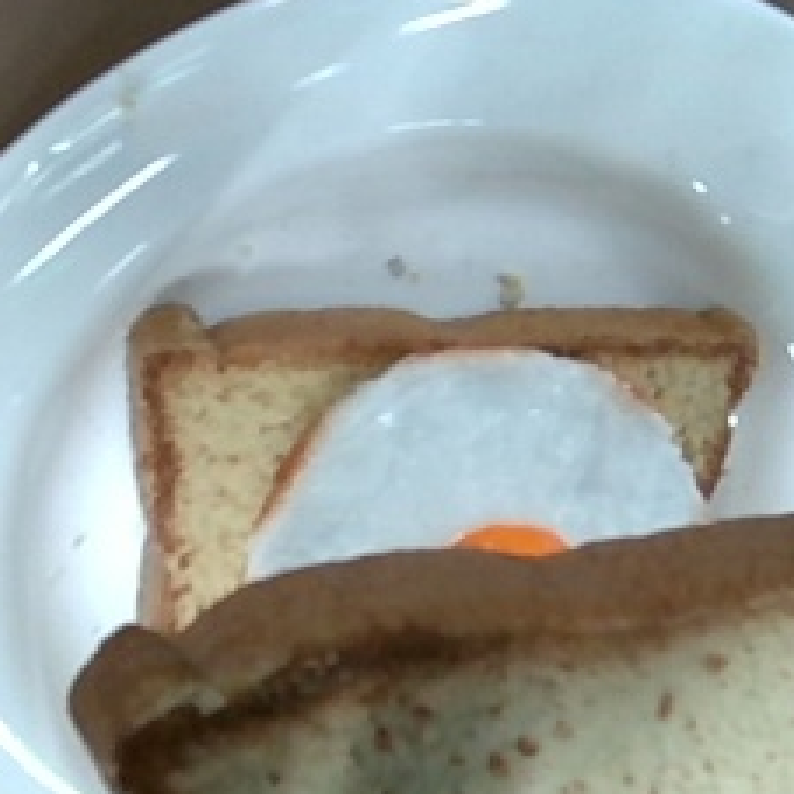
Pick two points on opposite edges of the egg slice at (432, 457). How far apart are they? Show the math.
Physical size ≈ 6.5 cm
Endpoints: (286, 470), (673, 438)
Apparent size = √((673 - 286)² + (470 - 438)²) = 388 px
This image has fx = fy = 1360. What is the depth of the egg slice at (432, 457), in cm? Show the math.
Distance = focal length · physical size / apparent size = 1360 · 6.5 / 388 = 22.8 cm
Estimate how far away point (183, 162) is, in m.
0.196
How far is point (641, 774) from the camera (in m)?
0.156
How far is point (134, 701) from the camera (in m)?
0.135
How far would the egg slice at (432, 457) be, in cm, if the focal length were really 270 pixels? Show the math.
Distance = focal length · physical size / apparent size = 270 · 6.5 / 388 = 4.5 cm
